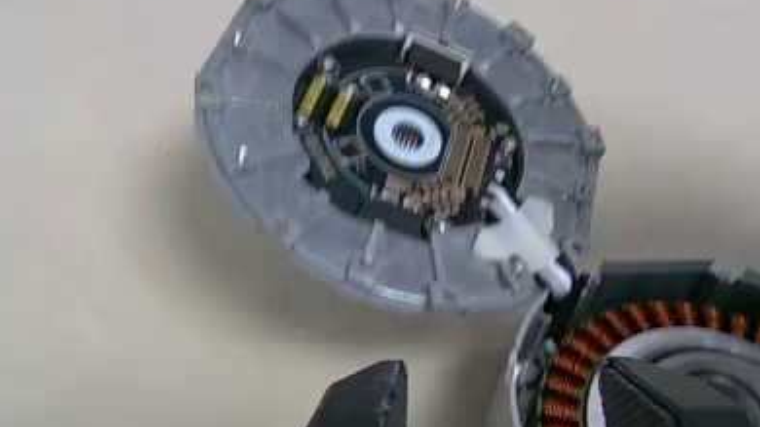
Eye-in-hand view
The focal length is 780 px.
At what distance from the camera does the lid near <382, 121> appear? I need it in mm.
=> 170 mm.
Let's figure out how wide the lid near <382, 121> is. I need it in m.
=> Probably around 0.087 m.
